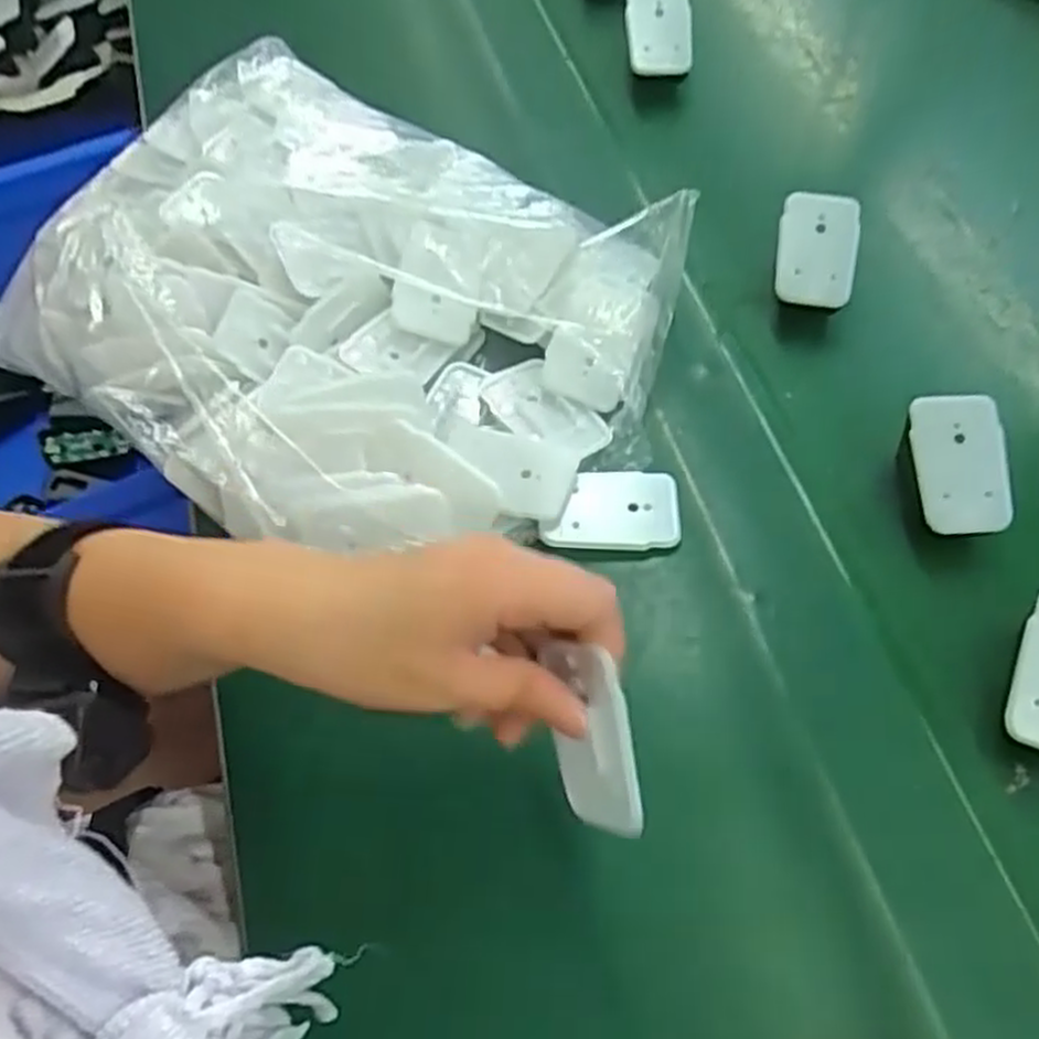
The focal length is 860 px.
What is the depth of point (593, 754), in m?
0.303
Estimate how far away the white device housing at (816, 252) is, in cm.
49.0
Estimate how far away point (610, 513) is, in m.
0.427
